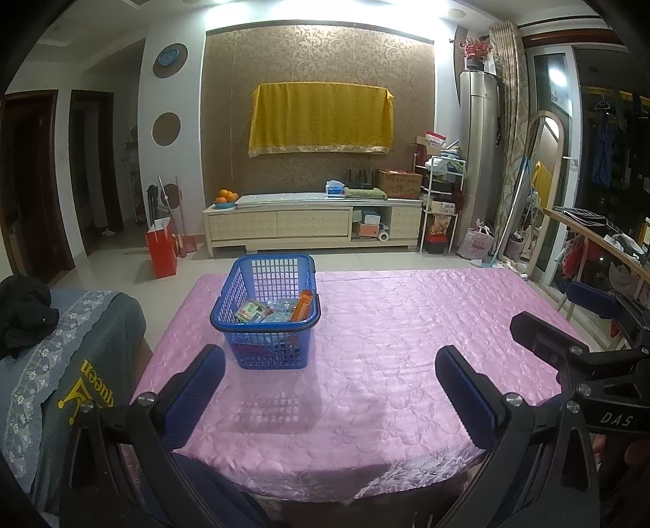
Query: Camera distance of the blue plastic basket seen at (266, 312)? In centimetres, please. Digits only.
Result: 49.4
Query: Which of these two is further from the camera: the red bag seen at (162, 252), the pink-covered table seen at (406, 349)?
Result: red bag
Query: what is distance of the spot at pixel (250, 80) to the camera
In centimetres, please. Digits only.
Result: 149.2
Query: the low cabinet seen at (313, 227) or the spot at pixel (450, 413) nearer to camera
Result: spot at pixel (450, 413)
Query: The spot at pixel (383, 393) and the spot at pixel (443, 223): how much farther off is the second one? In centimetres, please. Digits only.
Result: 146.2
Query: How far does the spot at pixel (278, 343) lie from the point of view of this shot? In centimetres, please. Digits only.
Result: 37.9
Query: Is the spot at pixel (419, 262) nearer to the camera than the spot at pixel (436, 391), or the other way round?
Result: spot at pixel (436, 391)
